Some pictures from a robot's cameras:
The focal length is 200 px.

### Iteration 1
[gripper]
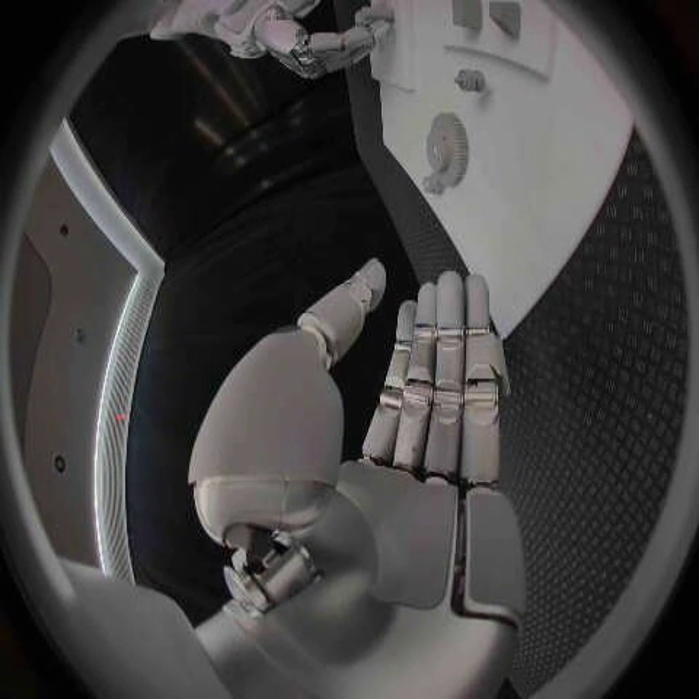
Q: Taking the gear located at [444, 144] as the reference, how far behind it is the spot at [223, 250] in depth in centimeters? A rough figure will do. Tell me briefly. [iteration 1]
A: 132 centimetres behind.

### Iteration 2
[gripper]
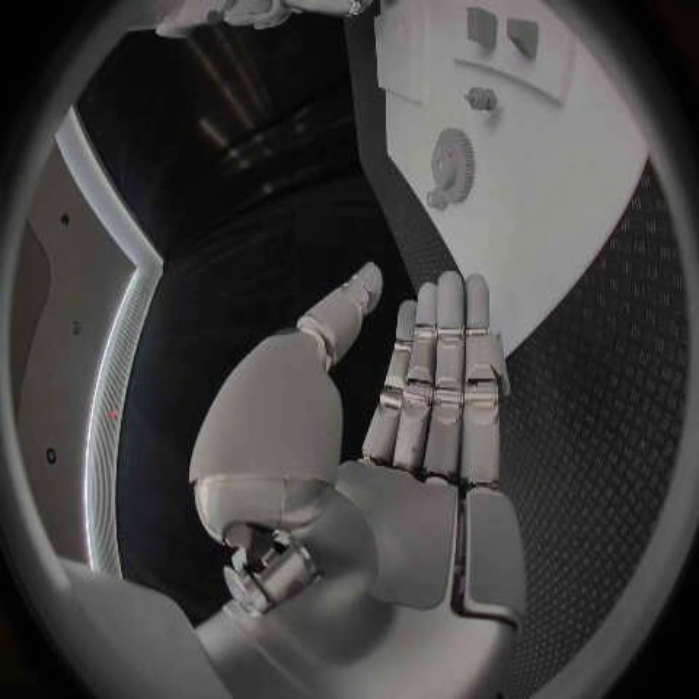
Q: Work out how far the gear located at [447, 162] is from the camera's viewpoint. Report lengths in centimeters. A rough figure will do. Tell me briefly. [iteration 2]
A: The gear located at [447, 162] sits about 14 centimetres away.
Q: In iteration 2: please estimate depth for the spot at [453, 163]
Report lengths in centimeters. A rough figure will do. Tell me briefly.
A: I'd say 14 centimetres.
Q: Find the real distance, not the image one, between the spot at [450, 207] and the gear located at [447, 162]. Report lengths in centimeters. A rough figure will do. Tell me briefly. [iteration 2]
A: That's roughly 6 centimetres.
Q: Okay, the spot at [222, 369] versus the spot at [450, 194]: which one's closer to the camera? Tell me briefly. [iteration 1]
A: The nearer one is the spot at [450, 194].
